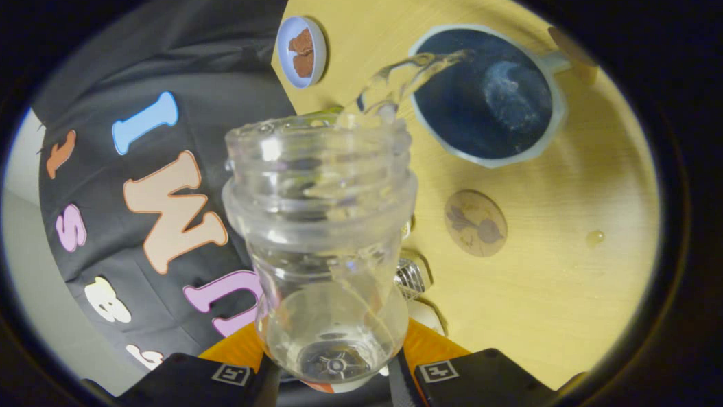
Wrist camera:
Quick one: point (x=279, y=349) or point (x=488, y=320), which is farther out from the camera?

point (x=488, y=320)

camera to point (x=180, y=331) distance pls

500 millimeters

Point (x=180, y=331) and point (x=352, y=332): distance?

930 millimeters

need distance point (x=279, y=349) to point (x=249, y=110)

771 millimeters

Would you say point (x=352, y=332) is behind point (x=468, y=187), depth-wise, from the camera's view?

nope

